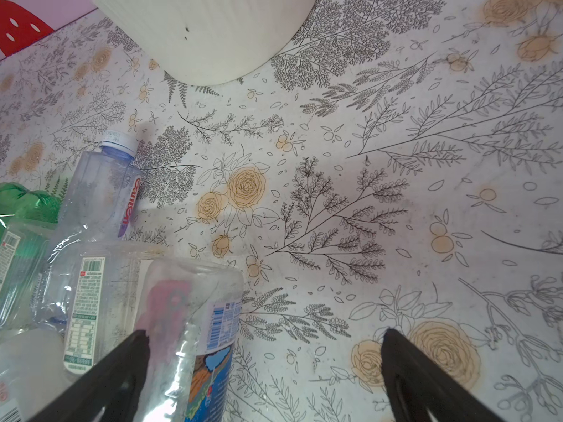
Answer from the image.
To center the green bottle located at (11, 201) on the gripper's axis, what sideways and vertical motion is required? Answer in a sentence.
The in-plane displacement from the gripper axis to the green bottle located at (11, 201) amounts to 27.8 cm left and 2.5 cm down.
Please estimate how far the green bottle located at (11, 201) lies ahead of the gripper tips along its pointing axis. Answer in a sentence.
To be level with the green bottle located at (11, 201), the gripper must still advance 18.2 cm.
